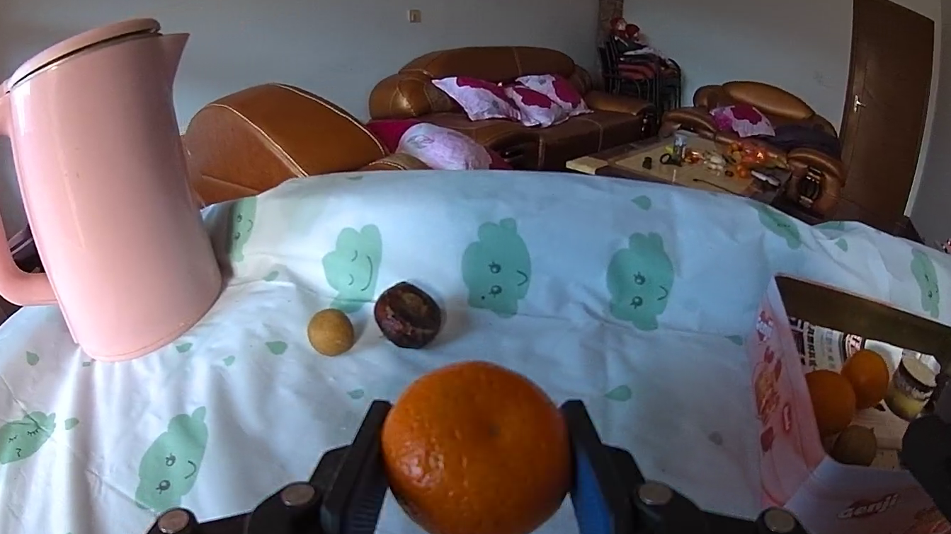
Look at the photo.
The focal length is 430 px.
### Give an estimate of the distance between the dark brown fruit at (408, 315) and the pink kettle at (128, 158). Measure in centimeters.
Roughly 20.2 centimeters.

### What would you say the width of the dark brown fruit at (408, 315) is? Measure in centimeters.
I'd say 3.7 centimeters.

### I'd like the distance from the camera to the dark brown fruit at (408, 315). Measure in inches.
9.1 inches or so.

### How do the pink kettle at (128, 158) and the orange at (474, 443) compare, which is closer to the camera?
The orange.

